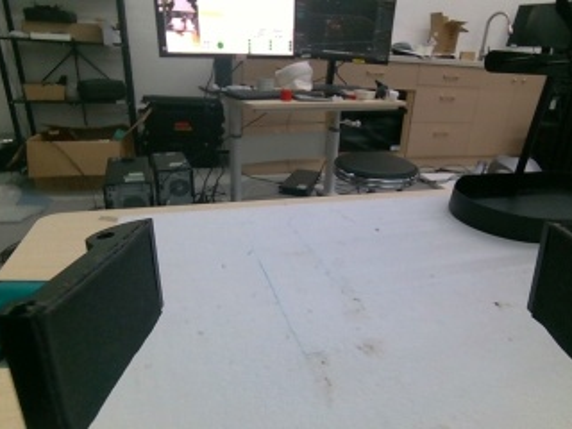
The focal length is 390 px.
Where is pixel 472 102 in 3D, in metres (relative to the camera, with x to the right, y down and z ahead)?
(1.499, -0.896, 3.027)

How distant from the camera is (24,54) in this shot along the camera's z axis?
2695 millimetres

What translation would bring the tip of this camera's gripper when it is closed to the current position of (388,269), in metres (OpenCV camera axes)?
(0.080, 0.043, 0.242)

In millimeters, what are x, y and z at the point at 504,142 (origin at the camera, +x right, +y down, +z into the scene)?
(1881, -622, 3225)

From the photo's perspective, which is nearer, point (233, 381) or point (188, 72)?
point (233, 381)

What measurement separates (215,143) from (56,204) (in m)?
1.022

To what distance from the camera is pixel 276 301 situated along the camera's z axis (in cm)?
30.4

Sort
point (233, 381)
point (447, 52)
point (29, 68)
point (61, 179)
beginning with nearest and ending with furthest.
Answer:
point (233, 381), point (61, 179), point (29, 68), point (447, 52)

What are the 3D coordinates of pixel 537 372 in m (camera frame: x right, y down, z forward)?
(0.160, 0.101, 0.237)

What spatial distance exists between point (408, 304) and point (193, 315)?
0.539 feet

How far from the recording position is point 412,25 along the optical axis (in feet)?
10.323

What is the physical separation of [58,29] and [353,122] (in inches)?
80.78

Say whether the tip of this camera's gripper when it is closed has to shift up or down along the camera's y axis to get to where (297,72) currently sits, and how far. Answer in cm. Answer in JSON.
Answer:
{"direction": "up", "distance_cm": 68.2}

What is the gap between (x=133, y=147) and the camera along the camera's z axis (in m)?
2.540

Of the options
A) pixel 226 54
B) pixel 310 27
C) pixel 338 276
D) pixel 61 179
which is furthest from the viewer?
pixel 61 179

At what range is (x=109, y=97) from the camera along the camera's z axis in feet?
8.784

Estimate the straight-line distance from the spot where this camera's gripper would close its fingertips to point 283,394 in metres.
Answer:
0.144

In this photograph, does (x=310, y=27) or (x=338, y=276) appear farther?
(x=310, y=27)

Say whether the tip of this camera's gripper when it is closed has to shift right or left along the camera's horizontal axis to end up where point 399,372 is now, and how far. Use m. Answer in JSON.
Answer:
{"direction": "right", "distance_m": 0.055}

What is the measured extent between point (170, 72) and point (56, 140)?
915mm

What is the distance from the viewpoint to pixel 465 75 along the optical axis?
9.603 feet

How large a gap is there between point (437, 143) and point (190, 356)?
3.198 metres

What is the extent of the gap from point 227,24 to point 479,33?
266.0 cm

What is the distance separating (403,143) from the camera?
305.4 centimetres

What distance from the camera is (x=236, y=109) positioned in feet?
5.914

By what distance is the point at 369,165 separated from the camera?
1465mm

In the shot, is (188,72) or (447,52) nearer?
(188,72)
